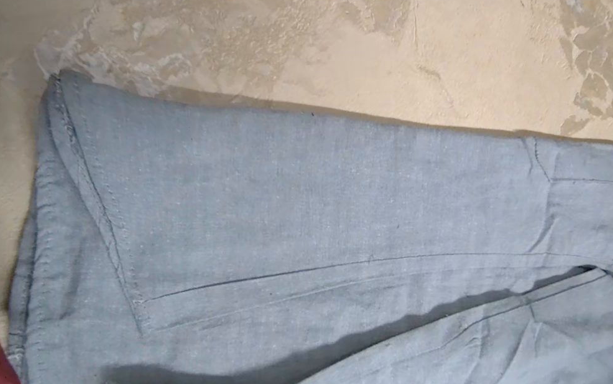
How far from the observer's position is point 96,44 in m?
0.227

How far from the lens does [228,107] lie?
23.6 centimetres

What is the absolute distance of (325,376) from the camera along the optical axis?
229 mm

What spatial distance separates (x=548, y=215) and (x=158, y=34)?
273mm

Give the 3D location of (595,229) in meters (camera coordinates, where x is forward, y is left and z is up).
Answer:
(0.296, -0.227, -0.027)

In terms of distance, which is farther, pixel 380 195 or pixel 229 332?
pixel 380 195

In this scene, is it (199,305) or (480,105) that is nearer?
(199,305)

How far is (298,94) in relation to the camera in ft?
0.825

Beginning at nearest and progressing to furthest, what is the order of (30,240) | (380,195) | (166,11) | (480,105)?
(30,240) < (166,11) < (380,195) < (480,105)

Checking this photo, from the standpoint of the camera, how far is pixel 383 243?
0.846 ft

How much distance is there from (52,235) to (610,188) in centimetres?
37.1

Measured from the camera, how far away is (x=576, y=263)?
292 mm

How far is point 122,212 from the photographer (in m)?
0.221

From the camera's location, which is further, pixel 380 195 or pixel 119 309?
pixel 380 195

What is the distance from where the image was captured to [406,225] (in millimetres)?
262

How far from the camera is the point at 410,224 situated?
26.3cm

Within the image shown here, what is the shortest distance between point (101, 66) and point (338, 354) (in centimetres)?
18.8

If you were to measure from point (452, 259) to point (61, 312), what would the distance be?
22.0 cm

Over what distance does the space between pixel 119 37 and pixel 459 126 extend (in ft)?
0.661

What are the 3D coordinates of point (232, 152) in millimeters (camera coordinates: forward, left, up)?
(236, 37, 18)

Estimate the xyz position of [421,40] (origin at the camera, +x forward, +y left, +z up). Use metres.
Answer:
(0.274, -0.076, 0.091)

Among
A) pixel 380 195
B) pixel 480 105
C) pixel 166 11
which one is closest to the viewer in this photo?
pixel 166 11

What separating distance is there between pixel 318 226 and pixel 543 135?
19.0 cm
